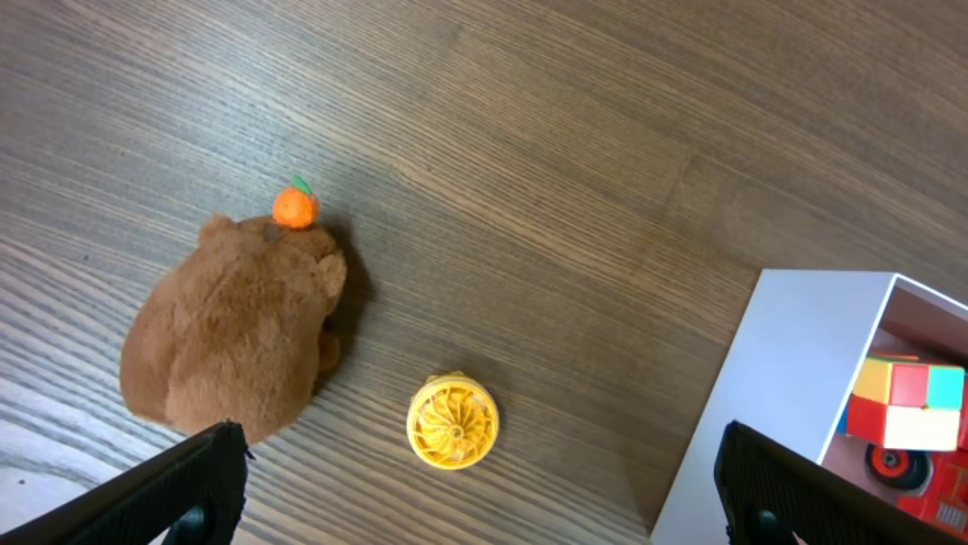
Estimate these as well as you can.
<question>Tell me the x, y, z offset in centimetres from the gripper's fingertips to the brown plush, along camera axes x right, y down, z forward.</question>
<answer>[-10.2, -0.1, 10.3]</answer>
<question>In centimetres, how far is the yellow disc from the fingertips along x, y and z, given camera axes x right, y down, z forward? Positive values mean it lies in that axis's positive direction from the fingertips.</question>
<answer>[-1.7, 4.5, 17.4]</answer>
